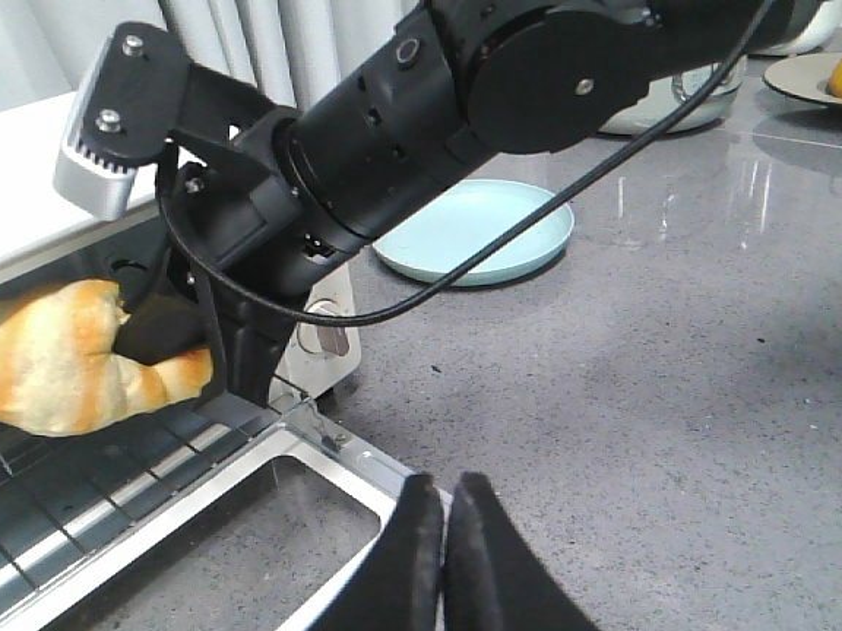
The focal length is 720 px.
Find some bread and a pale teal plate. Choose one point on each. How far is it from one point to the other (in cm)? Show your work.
Bread: at (53, 379), depth: about 30.5 cm
Pale teal plate: at (446, 232), depth: about 69.7 cm
Difference across the image: about 19.9 cm
Depth difference = 69.7 - 30.5 = 39.2 cm
Total distance = sqrt(difference across the image^2 + depth difference^2) = sqrt(19.9^2 + 39.2^2) = 44.0 cm
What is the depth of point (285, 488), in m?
0.45
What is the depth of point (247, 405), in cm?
27.1
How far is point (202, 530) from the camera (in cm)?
42.9
